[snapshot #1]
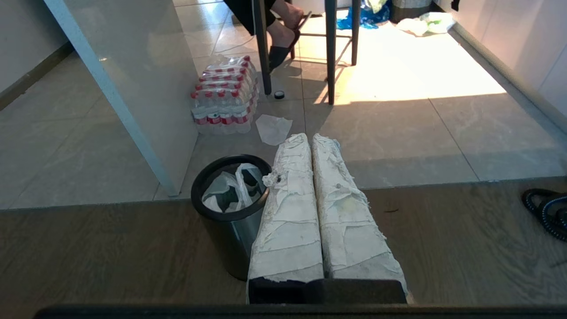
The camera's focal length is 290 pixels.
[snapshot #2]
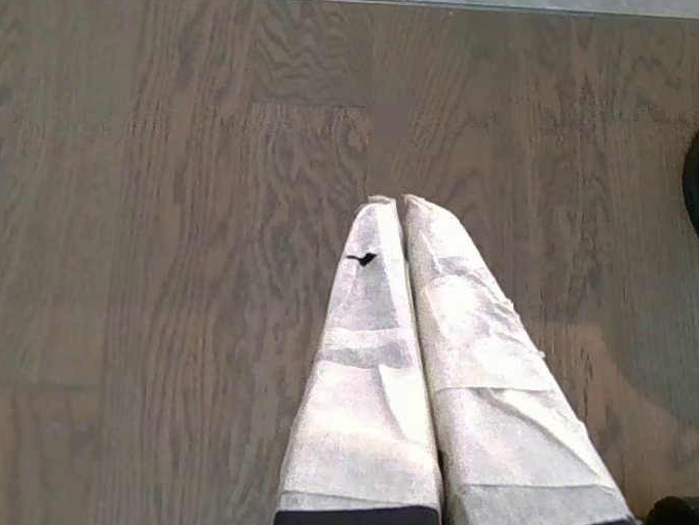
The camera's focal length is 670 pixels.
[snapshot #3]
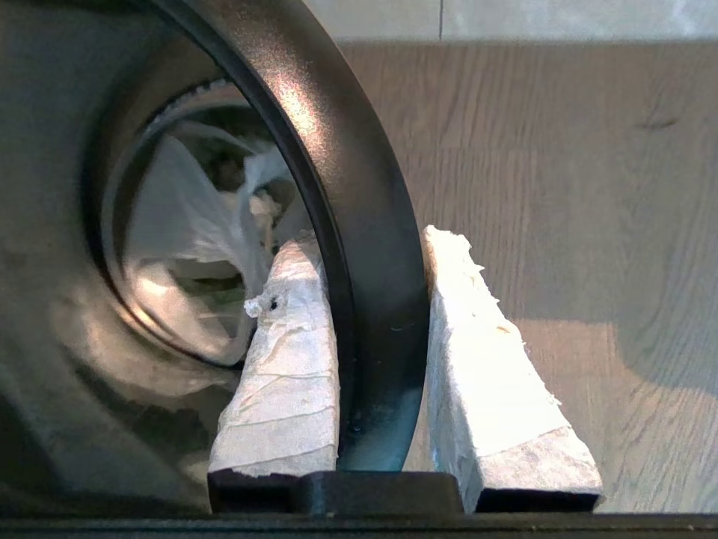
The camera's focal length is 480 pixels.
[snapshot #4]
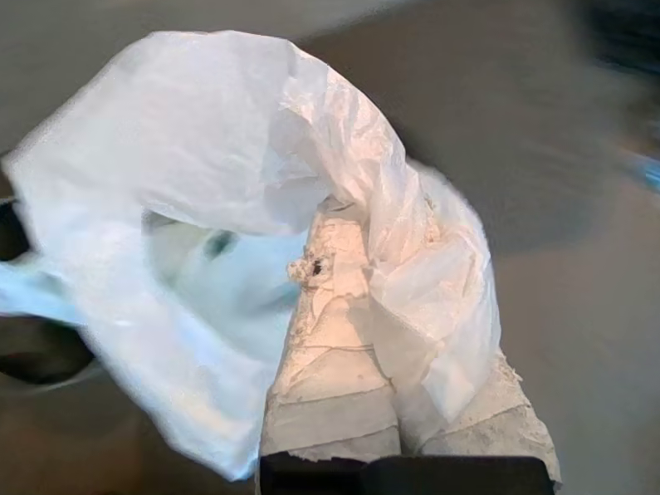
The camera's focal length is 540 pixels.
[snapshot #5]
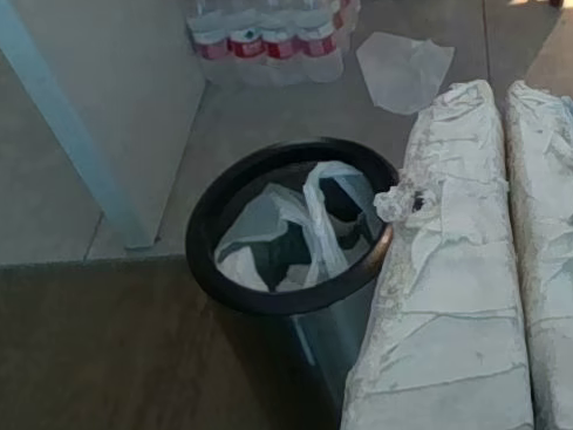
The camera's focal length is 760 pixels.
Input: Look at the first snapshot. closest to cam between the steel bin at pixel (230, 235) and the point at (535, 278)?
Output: The steel bin at pixel (230, 235) is closer to the camera.
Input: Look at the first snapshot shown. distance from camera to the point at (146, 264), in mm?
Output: Estimated at 936 mm.
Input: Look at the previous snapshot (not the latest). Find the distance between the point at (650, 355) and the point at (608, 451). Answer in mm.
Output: I get 195 mm.
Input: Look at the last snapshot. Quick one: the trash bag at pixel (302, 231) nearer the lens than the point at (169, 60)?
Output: yes
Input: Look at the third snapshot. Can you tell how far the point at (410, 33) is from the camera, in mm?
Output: 637 mm.
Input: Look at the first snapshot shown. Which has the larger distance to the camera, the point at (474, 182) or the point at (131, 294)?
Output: The point at (474, 182) is further away.
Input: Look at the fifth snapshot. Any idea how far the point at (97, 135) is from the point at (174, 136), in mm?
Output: 234 mm or so.
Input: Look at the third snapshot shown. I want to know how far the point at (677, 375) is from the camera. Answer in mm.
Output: It's roughly 705 mm from the lens.
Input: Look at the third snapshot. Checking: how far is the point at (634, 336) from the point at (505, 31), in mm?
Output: That's roughly 451 mm.
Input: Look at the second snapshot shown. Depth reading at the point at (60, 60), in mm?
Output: Estimated at 728 mm.
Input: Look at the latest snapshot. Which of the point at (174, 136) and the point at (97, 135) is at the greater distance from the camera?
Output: Farther: the point at (174, 136)
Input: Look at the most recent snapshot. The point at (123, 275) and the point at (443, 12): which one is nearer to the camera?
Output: The point at (123, 275) is closer to the camera.
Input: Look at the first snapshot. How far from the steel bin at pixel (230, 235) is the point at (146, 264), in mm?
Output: My estimate is 443 mm.
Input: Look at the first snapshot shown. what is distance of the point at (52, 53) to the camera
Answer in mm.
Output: Depth: 2164 mm.
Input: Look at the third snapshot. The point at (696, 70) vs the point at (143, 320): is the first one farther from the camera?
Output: yes
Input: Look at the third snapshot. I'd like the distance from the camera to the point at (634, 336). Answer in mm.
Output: 696 mm or so.
